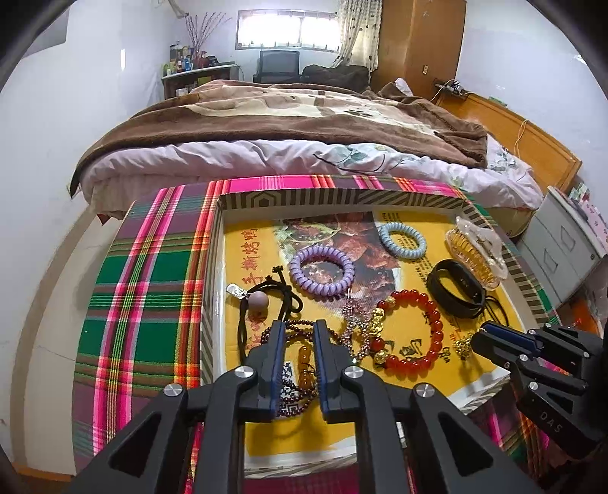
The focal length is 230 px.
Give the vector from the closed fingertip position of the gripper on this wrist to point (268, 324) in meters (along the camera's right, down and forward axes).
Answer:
(-0.024, 0.008, 0.035)

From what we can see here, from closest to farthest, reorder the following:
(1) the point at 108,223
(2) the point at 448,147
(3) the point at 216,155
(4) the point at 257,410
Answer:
(4) the point at 257,410
(3) the point at 216,155
(2) the point at 448,147
(1) the point at 108,223

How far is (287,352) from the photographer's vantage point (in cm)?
15.2

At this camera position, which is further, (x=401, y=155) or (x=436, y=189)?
(x=401, y=155)

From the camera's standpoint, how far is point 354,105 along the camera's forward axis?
1.046m

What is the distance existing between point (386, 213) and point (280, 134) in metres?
0.434

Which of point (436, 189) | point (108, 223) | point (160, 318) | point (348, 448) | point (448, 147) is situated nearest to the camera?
point (348, 448)

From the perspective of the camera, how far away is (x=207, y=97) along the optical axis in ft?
2.429

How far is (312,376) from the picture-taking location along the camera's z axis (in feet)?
0.464

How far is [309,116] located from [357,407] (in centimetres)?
87.8

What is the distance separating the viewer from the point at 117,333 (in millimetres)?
144

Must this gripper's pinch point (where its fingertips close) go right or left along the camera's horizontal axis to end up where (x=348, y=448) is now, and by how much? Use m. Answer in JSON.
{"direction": "right", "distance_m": 0.030}

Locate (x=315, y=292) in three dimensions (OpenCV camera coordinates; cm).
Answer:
(1.1, 2.1, 18.3)

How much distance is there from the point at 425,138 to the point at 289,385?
1.033m

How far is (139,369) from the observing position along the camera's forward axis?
13.0cm

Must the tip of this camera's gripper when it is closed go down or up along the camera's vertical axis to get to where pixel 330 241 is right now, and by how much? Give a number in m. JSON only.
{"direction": "up", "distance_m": 0.059}

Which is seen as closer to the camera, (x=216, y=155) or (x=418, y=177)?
(x=216, y=155)

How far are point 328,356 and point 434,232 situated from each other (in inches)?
9.61

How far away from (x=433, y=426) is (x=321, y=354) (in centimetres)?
5.4

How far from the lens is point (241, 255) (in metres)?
0.209

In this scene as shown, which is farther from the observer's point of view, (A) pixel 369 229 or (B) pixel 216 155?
(B) pixel 216 155

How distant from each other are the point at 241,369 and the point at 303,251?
0.452 feet

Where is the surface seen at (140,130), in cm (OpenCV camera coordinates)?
(-46.7, -39.3, 47.3)

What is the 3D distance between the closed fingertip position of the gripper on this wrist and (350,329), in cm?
5.1

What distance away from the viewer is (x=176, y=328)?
0.158 metres

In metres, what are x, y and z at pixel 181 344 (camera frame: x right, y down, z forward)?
(-0.089, 0.059, 0.150)

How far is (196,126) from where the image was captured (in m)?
0.547
